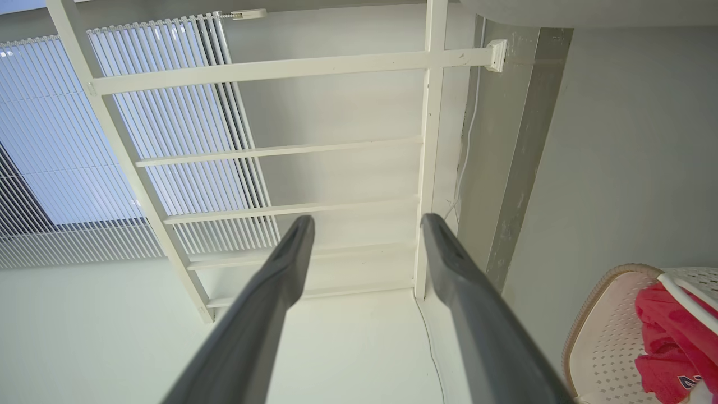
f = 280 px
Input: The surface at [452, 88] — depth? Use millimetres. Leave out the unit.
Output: 918
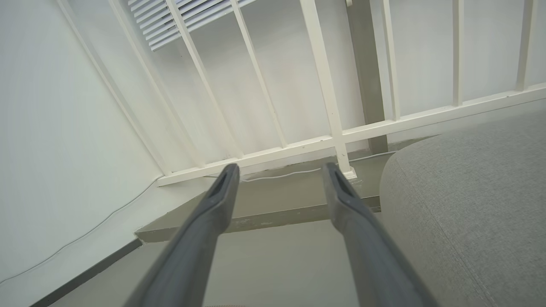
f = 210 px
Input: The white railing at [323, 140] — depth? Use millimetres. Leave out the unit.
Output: 765
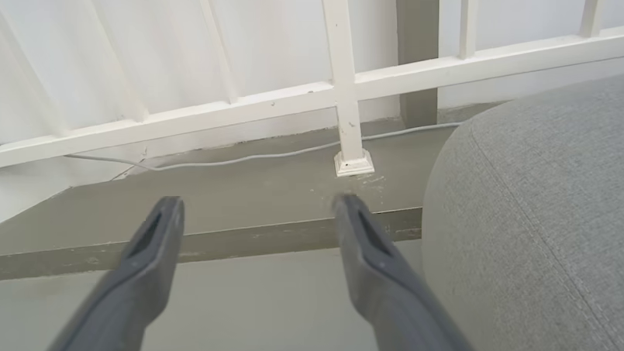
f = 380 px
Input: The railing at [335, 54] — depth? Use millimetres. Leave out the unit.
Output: 654
